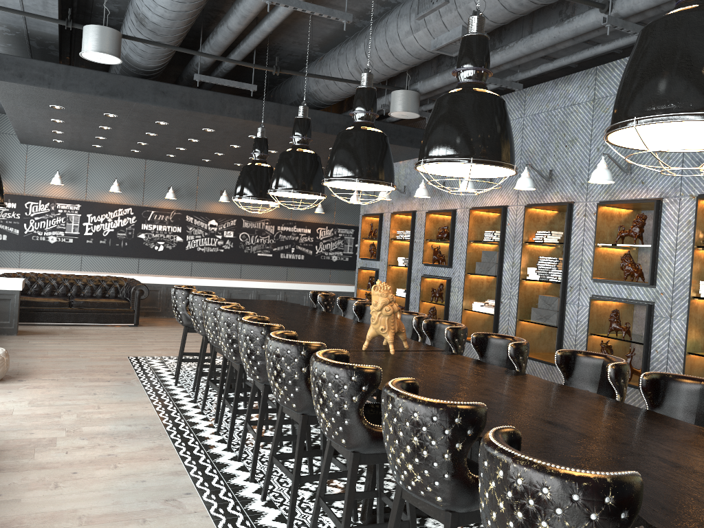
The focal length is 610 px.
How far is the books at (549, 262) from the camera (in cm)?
720.2
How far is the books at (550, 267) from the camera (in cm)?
717.2
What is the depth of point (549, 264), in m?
7.156
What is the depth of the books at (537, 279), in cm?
728.6
